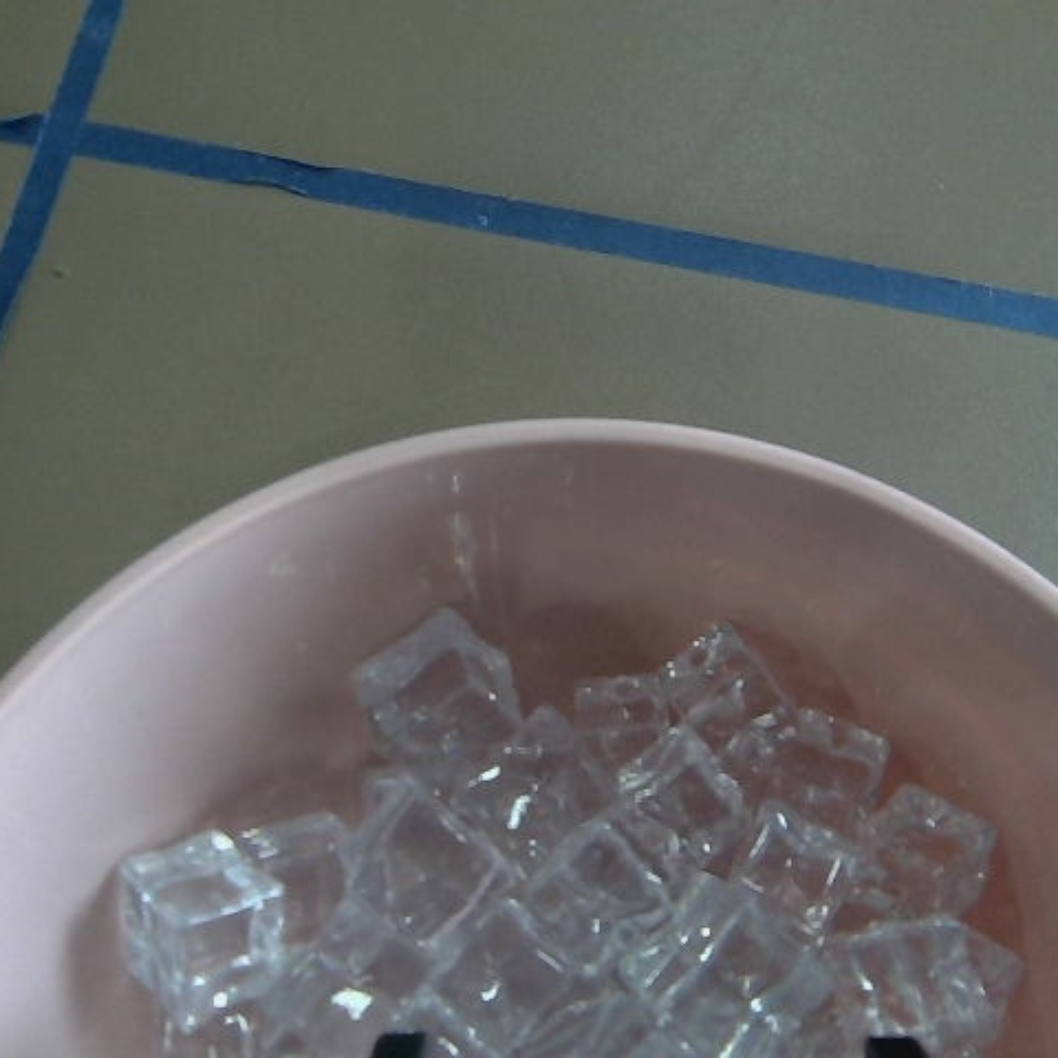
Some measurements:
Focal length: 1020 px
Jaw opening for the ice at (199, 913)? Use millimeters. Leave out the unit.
27
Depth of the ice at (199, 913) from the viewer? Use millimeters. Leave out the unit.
179
